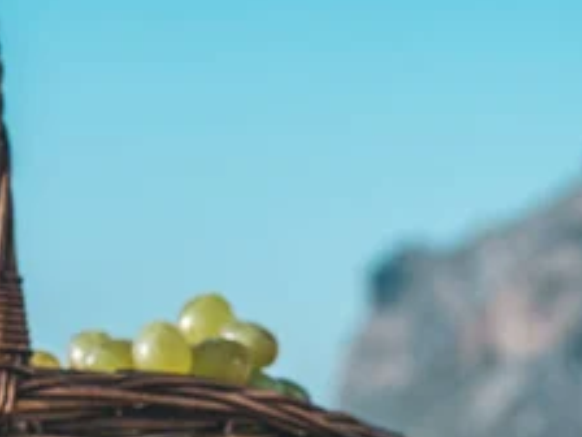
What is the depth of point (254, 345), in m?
0.923
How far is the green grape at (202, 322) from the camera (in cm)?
94.0
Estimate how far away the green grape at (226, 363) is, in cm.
89.2
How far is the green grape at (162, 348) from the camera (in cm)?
89.4
